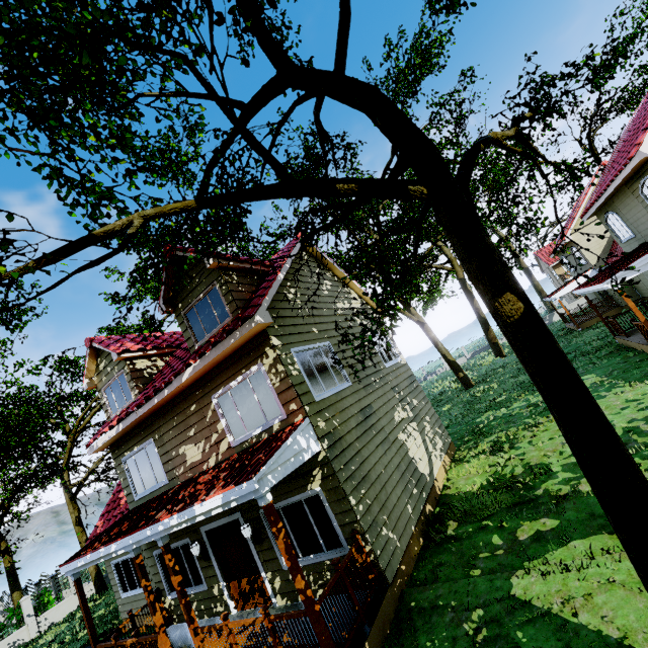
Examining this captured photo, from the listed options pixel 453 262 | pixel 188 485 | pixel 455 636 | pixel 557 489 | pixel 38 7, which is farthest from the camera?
pixel 453 262

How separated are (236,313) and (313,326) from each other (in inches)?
91.4

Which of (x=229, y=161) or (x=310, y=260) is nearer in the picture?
(x=229, y=161)

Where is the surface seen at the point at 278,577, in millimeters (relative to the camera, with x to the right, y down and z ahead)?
(-1053, 5926, 7570)

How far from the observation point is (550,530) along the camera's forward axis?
605 cm

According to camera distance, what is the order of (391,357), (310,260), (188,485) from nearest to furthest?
1. (188,485)
2. (310,260)
3. (391,357)

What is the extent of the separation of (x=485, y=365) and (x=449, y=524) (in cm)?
2402

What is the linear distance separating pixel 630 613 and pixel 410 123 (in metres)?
6.54

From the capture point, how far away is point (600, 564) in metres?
4.79

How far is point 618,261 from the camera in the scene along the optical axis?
14.6 meters

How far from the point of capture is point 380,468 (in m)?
8.08

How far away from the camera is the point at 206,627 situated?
620cm

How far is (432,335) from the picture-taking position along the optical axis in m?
25.6

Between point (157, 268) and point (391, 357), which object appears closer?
point (157, 268)

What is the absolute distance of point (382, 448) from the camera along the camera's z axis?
866 cm

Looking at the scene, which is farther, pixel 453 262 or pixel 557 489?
pixel 453 262

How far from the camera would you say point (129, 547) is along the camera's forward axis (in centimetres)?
706

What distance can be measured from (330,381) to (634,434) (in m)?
7.27

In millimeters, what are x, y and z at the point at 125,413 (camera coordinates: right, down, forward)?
(-5954, 2681, 9695)

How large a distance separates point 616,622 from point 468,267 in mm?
4745

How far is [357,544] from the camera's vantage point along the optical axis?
639 centimetres

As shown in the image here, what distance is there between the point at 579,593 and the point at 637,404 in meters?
7.04

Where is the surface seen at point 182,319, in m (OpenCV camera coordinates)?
(-3.85, -0.12, 8.84)
